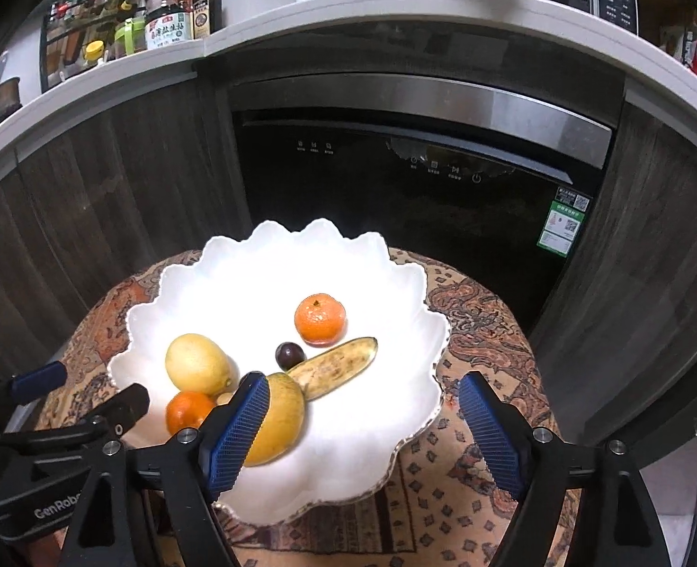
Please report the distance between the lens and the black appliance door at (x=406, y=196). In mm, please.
Around 389 mm.
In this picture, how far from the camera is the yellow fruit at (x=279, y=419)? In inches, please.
About 7.1 in from the camera.
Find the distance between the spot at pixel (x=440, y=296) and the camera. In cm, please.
Close to 31.7 cm.
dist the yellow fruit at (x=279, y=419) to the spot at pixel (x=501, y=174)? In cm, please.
Close to 33.5 cm.
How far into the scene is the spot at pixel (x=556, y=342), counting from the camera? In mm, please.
That's 374 mm.
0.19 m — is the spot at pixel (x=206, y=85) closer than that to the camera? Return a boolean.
false
